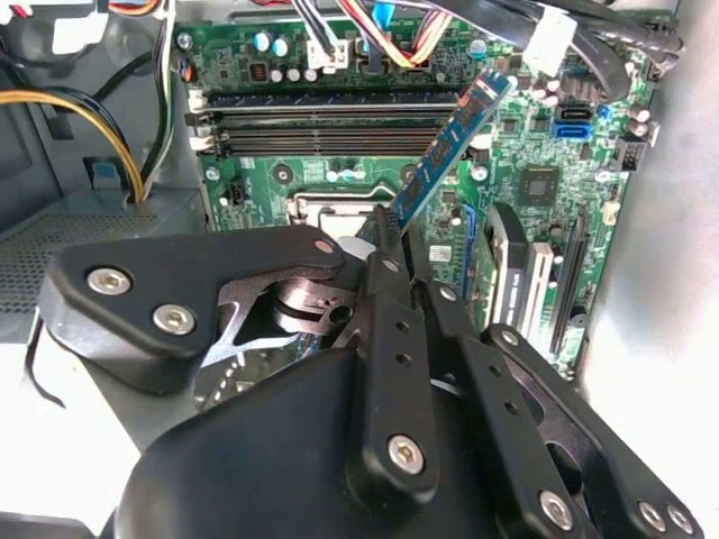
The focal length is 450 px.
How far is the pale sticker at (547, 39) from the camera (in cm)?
16.7
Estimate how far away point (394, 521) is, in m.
0.063
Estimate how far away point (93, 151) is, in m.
0.282
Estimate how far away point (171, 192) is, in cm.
28.4
